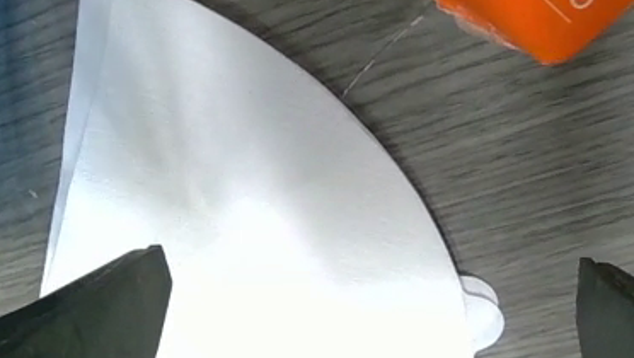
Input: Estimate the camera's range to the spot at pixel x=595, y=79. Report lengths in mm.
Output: 139 mm from the camera.
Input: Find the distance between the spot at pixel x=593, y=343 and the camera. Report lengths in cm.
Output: Close to 13.5 cm.
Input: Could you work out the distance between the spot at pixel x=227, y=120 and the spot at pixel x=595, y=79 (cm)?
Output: Roughly 7.5 cm.
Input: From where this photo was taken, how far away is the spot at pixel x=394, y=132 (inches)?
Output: 6.0 in from the camera.
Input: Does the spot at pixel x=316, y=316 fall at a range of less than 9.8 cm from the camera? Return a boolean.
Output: false
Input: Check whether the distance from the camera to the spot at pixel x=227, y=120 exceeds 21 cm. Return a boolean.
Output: false
